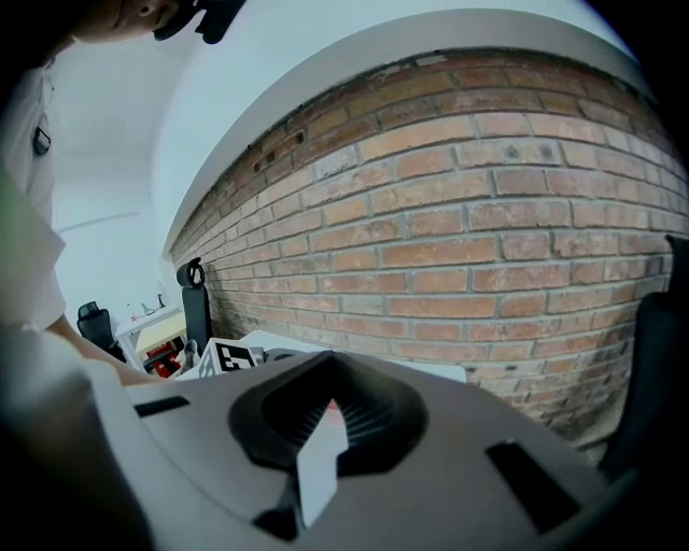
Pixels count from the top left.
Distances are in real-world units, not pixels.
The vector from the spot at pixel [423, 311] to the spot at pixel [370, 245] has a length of 18.7 cm.
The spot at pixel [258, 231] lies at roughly 51.4 cm from the camera.
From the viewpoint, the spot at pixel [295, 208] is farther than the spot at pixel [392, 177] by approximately 12.8 cm.
